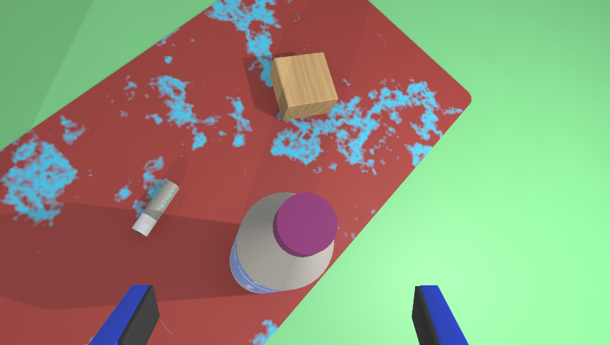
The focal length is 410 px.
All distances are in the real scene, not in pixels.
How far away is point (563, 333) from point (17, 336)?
495 millimetres

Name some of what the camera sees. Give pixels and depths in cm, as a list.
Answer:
- block [303,85]: 39.2 cm
- battery [155,208]: 34.7 cm
- bottle [296,235]: 19.1 cm

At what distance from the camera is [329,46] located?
452mm

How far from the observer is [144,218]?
0.343m

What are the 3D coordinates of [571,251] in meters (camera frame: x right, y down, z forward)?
(0.291, 0.086, 0.442)

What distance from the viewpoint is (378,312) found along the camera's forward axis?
14.84 inches

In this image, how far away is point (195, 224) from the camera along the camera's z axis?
364 millimetres

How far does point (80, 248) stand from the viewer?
1.111 feet

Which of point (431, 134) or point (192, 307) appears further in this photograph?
point (431, 134)

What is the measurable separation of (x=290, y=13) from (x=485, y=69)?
244mm

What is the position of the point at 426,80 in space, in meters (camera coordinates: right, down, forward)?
(0.140, -0.106, 0.467)

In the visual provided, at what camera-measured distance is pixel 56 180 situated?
13.78 inches

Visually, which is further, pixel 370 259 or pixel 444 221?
pixel 444 221

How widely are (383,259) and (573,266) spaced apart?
219 millimetres

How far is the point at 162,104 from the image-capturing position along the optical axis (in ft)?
1.282

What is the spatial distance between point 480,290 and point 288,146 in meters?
0.241

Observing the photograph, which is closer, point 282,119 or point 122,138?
point 122,138

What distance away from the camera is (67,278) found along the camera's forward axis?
0.330m
